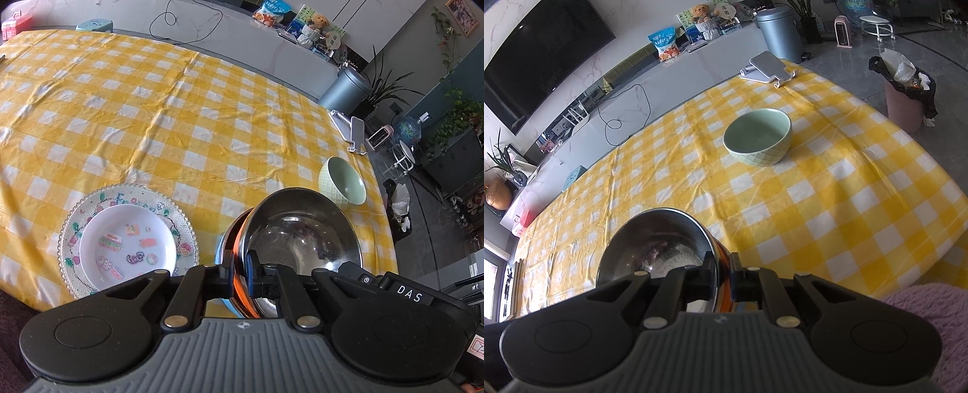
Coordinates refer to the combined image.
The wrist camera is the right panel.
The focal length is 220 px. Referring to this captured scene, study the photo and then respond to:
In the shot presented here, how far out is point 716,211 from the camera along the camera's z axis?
0.318 meters

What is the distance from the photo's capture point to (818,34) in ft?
4.271

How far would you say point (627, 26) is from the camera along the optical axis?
1146mm

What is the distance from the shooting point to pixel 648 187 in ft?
1.360

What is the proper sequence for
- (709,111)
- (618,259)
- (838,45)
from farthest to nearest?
(838,45) → (709,111) → (618,259)

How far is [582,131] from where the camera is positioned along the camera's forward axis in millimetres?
1401

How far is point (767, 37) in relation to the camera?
45.80 inches

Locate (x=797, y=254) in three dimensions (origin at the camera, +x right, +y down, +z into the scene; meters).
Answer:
(0.083, 0.057, 0.237)

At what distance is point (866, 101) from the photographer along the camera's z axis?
2.794ft

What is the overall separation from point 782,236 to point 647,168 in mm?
318

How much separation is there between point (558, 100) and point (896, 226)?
209.9 centimetres

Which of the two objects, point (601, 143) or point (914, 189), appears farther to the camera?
point (601, 143)

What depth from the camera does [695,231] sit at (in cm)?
16.4

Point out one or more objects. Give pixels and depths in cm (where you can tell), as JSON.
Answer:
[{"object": "pale green bowl", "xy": [757, 137], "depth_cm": 33.8}, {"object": "grey phone stand", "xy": [766, 68], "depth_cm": 42.9}, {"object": "purple blanket", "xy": [931, 317]}, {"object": "pink bin", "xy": [905, 94]}]

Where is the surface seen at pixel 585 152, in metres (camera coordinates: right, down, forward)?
(-1.070, -0.400, 1.512)

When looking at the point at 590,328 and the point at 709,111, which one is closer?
the point at 590,328

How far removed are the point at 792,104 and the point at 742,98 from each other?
0.123m

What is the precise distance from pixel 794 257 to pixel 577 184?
647mm
